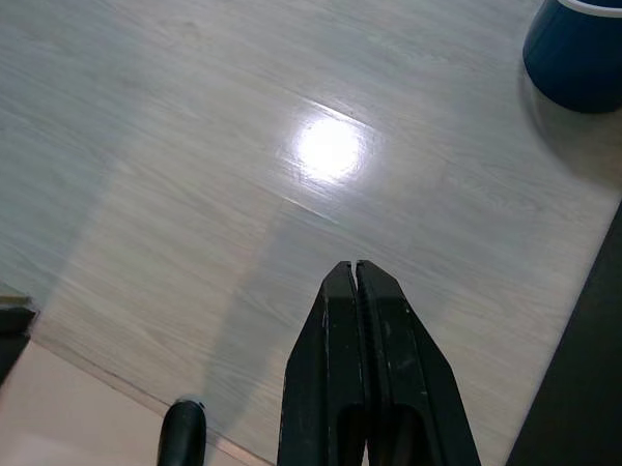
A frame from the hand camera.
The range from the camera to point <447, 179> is 66.5 centimetres.
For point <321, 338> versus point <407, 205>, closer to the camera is point <321, 338>.
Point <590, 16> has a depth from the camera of 52.6 centimetres.
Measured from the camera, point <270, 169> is 68.6 centimetres away.
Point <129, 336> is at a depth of 65.5 centimetres.
